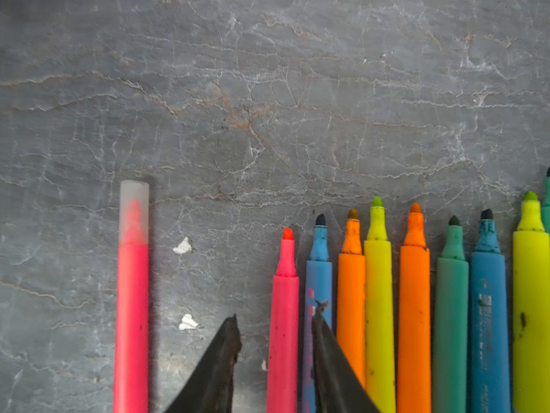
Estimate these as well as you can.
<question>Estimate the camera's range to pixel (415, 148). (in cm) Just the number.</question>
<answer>16.0</answer>
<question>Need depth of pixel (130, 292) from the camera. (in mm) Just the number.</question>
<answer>128</answer>
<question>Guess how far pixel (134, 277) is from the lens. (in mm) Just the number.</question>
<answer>130</answer>
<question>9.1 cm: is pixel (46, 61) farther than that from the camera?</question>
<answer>Yep.</answer>
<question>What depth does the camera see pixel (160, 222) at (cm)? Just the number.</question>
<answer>14.6</answer>
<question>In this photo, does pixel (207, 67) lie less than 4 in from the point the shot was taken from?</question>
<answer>Nope.</answer>
